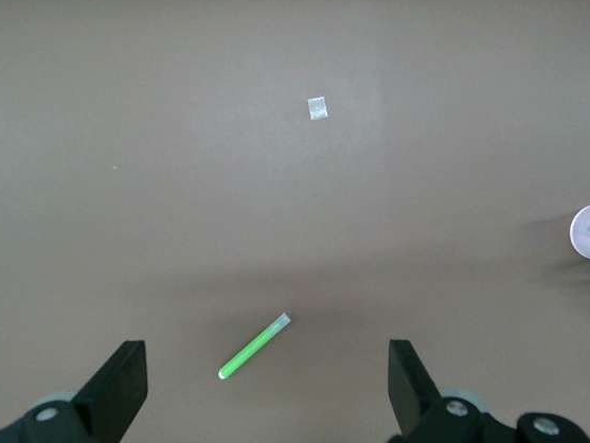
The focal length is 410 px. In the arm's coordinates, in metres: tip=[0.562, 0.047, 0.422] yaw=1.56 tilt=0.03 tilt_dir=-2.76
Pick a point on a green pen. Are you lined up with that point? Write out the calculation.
Green pen: pixel (283, 320)
Where the gripper would land: (291, 217)
Offset right in the image ≈ -0.014 m
Offset up in the image ≈ -0.148 m
Image right, in the arm's axes = (cos(yaw), sin(yaw)) = (cos(1.56), sin(1.56)) = (0.011, 1.000)
Image up, in the arm's axes = (-sin(yaw), cos(yaw)) = (-1.000, 0.011)
Move = offset right * image right + offset up * image up = -0.014 * (0.011, 1.000) + (-0.148) * (-1.000, 0.011) = (0.148, -0.016) m
New position = tip + move = (0.562, 0.047) + (0.148, -0.016) = (0.710, 0.031) m
Length of the move = sqrt(0.148^2 + (-0.016)^2) = 0.149 m
Lined up (within 0.02 m)? 0.149 >= 0.02, so no
